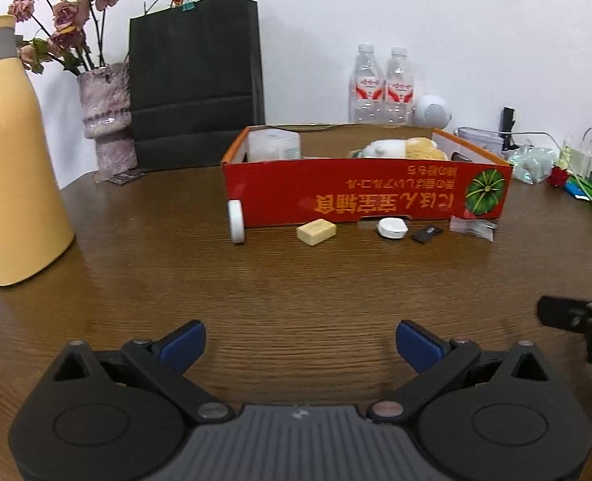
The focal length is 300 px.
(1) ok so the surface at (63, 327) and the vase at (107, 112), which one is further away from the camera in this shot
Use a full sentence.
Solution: Of the pair the surface at (63, 327) and the vase at (107, 112), the one farther out is the vase at (107, 112).
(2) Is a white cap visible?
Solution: Yep.
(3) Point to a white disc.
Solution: (236, 221)
